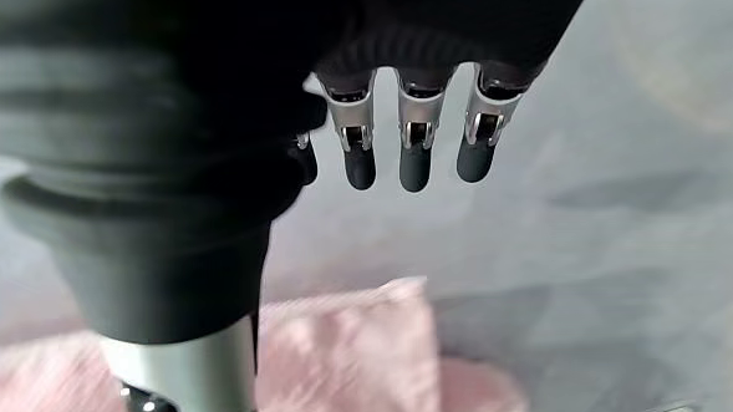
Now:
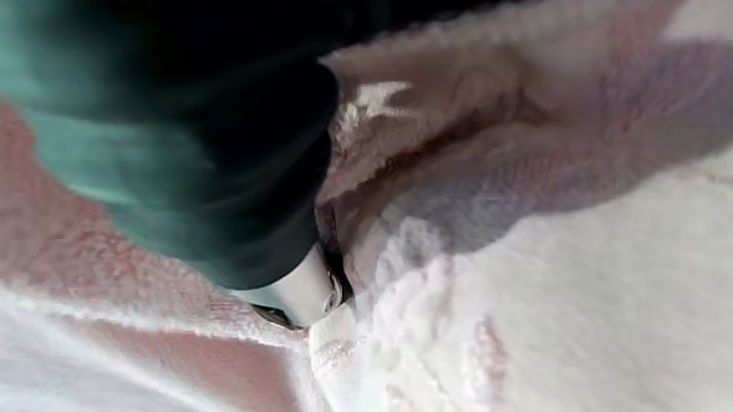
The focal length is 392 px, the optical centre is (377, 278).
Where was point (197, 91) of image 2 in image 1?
on the gripper
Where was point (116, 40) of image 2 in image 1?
on the gripper
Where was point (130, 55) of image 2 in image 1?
on the gripper
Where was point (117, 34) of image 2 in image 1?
on the gripper
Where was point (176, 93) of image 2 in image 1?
on the gripper
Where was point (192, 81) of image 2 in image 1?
on the gripper
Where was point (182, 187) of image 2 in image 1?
on the gripper
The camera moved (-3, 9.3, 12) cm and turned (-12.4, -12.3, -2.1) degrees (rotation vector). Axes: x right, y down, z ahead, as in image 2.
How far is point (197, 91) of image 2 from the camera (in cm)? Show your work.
Match in image 1: it moves with the camera, so can't triangulate
Depth ≈ 5.7 cm
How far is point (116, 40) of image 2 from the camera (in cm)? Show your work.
Match in image 1: it moves with the camera, so can't triangulate
Depth ≈ 4.9 cm
